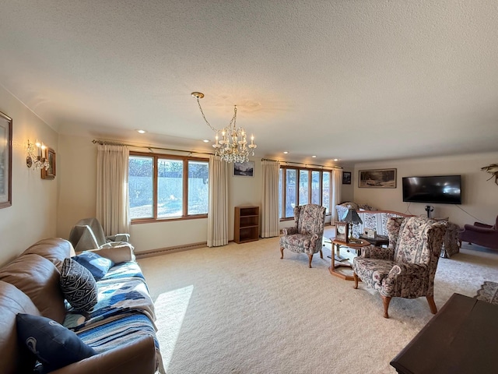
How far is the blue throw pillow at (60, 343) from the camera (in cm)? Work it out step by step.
Endpoints: (21, 345), (89, 346)
Actual size ~ 33.4 cm
Size in pixels = sqrt((89 - 21)**2 + (346 - 345)**2) = 68 px
Focal length ~ 200 px
Distance = focal length * actual size / size in pixels = 200 * 33.4 / 68 = 98.2 cm
